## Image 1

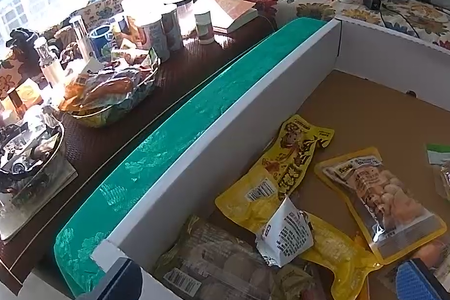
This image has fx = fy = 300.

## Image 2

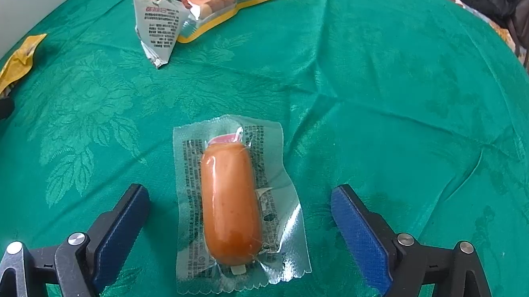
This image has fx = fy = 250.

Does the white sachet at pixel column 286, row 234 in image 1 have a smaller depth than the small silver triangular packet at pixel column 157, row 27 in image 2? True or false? False
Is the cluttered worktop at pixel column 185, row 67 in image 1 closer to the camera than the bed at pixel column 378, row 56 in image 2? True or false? False
